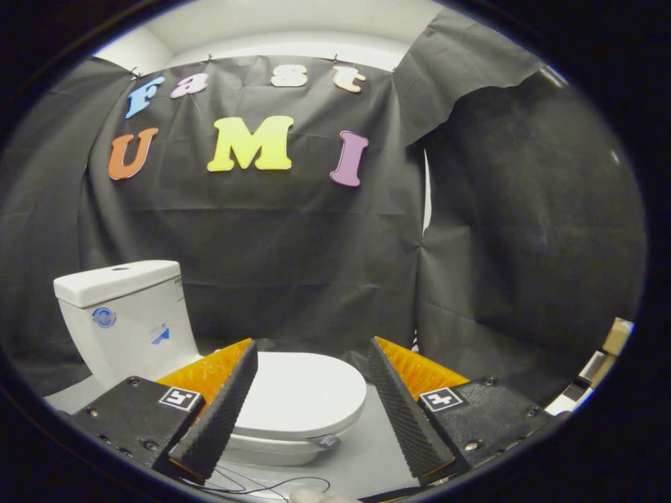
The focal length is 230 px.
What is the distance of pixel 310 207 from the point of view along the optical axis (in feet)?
3.280

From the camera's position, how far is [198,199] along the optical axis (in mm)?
847

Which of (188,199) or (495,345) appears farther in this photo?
(188,199)

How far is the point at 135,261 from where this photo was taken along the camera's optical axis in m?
0.790

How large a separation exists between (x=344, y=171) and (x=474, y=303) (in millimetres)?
832

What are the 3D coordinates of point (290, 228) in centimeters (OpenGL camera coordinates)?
(-20.3, 11.9, -100.3)

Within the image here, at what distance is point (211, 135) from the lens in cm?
78.9

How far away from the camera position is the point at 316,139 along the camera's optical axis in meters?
0.921

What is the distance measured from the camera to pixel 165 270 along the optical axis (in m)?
0.444

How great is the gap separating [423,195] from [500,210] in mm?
462

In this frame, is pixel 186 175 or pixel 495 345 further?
pixel 186 175

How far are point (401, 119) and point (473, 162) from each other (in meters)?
0.540

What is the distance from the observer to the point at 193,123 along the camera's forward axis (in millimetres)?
734

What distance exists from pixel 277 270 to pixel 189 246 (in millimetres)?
453

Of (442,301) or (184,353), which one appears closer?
(184,353)

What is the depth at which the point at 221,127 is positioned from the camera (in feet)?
2.589

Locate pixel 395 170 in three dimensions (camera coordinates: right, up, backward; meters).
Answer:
(0.289, 0.437, -0.981)
